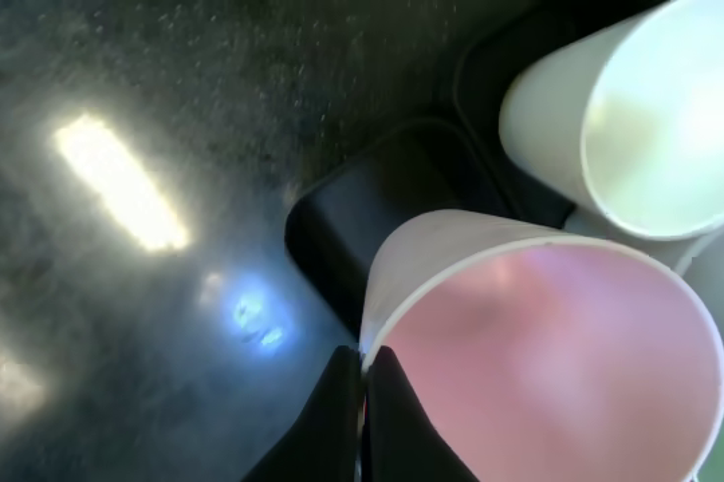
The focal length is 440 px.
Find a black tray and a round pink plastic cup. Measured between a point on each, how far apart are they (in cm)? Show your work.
Black tray: at (418, 174), depth ≈ 22.4 cm
Round pink plastic cup: at (550, 334), depth ≈ 13.6 cm
Difference in the image plane ≈ 6.9 cm
Depth difference = 22.4 − 13.6 = 8.8 cm
Distance = √(difference in the image plane² + depth difference²) = √(6.9² + 8.8²) = 11.2 cm
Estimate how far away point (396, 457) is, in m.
0.06
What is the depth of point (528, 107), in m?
0.18
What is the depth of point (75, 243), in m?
0.21
